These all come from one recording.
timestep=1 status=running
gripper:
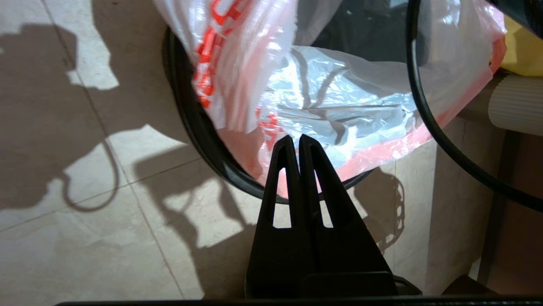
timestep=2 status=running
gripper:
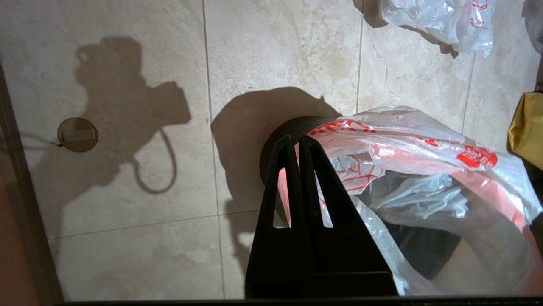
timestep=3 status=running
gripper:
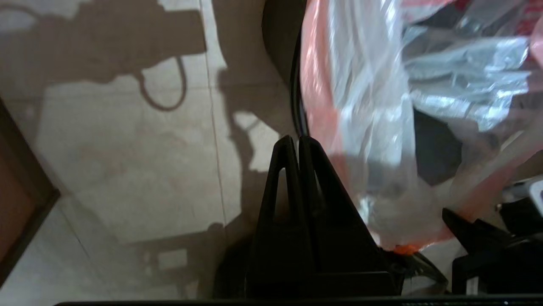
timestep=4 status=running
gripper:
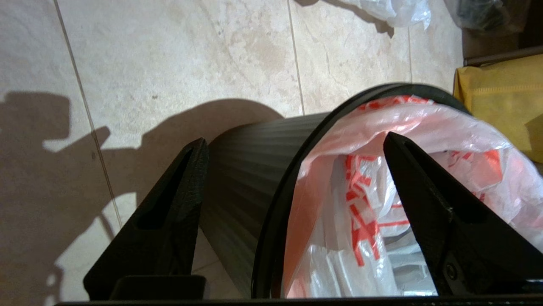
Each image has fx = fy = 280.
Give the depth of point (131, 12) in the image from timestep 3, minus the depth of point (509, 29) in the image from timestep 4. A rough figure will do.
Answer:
-11in.
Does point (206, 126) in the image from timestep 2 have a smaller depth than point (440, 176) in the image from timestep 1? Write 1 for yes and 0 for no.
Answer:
1
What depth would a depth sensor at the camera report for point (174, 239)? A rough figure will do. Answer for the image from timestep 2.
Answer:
22in.
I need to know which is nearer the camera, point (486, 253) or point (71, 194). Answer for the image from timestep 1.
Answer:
Point (71, 194).
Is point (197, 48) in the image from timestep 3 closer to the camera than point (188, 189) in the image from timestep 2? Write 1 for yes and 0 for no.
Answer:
1
